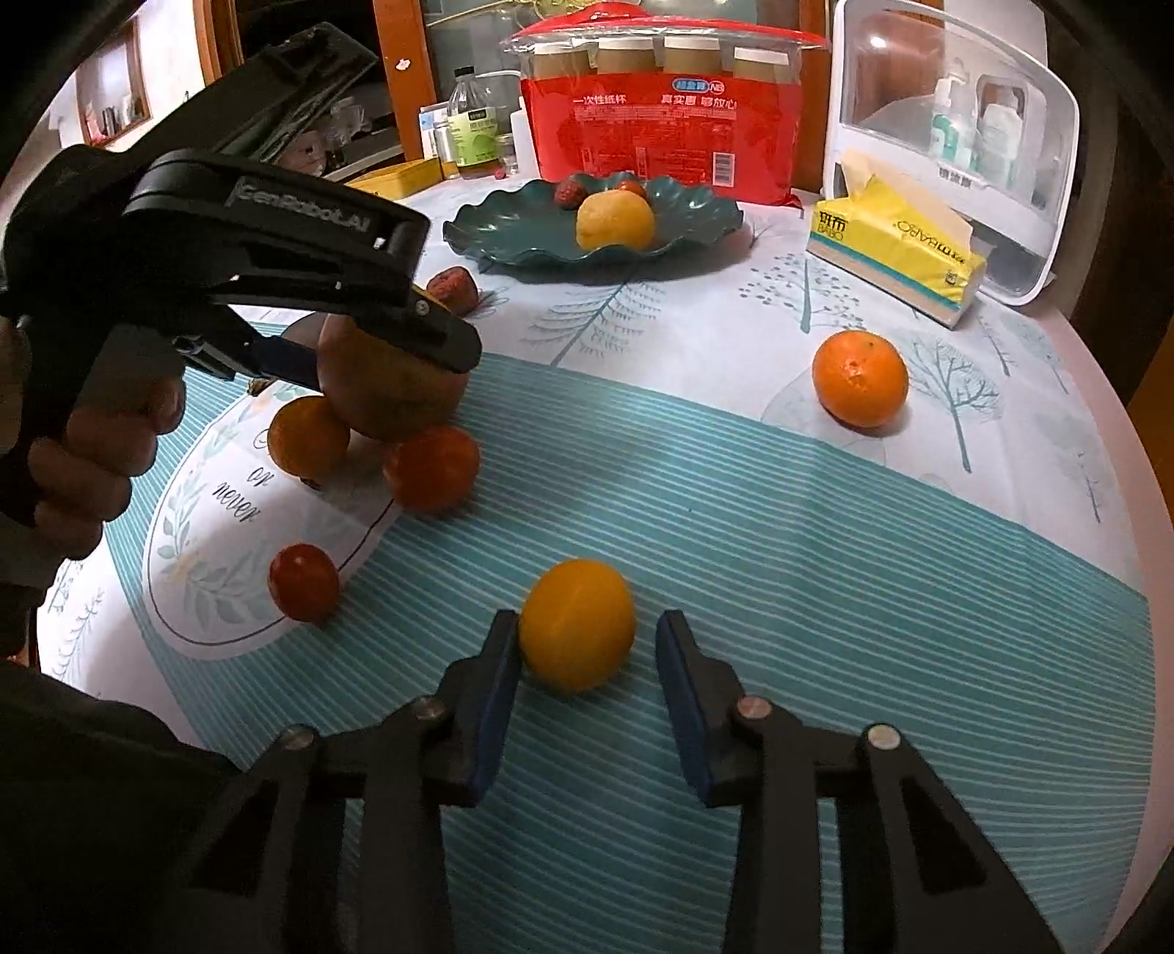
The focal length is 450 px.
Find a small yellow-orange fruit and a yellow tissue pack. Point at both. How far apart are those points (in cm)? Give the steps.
Small yellow-orange fruit: at (577, 624), depth ≈ 10.5 cm
Yellow tissue pack: at (899, 249), depth ≈ 22.1 cm
Offset across the image ≈ 30.4 cm
Depth offset = 22.1 - 10.5 = 11.6 cm
Straight-line distance = √(offset across the image² + depth offset²) = √(30.4² + 11.6²) = 32.5 cm
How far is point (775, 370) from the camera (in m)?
0.20
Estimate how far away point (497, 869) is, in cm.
9.0
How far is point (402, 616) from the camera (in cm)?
13.9
